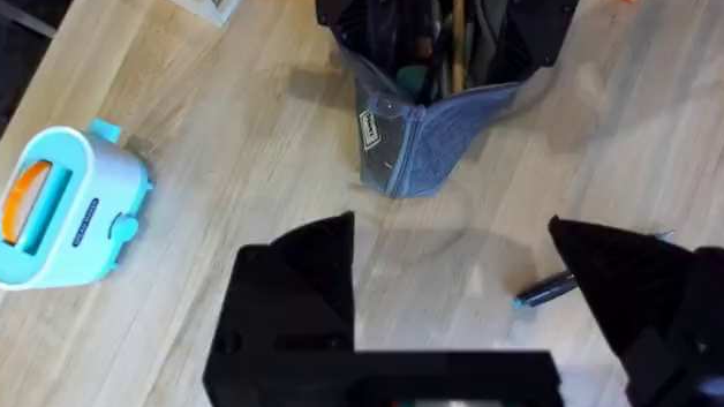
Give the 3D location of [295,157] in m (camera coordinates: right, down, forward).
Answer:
(-0.065, -0.045, 0.411)

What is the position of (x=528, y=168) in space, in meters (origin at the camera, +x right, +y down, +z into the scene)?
(0.154, -0.032, 0.391)

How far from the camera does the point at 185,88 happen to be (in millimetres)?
432

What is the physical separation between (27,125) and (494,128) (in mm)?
487

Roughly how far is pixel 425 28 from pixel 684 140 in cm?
25.3

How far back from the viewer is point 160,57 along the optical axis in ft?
1.44

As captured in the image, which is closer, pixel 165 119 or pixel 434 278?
pixel 434 278

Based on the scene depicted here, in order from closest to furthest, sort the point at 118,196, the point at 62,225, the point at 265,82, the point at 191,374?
the point at 62,225 → the point at 118,196 → the point at 191,374 → the point at 265,82

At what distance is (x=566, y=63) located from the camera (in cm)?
40.0

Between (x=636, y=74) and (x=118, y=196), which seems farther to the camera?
(x=636, y=74)

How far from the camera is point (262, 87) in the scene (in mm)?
424

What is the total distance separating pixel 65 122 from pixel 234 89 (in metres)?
0.19

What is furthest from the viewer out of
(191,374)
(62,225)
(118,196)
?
(191,374)

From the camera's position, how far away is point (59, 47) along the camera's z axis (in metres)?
0.46

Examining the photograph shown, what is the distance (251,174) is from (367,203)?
0.12 meters

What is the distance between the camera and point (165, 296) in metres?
0.41

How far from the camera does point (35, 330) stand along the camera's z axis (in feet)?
1.36

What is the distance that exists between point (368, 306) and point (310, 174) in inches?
5.36

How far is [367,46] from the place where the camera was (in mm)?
335

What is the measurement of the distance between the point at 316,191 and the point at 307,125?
6.8cm

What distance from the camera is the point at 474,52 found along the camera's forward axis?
37.1 centimetres

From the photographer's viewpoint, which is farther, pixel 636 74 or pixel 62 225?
pixel 636 74

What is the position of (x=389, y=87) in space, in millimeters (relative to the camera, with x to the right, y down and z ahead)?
(21, -90, 327)
